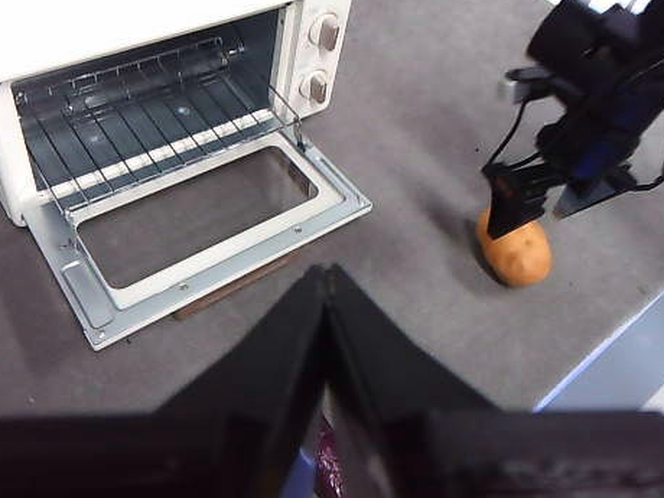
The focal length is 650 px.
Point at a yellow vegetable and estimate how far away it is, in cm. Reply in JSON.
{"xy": [520, 260], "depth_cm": 64.1}
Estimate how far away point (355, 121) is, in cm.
79.9
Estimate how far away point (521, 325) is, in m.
0.644
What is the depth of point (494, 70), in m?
0.911
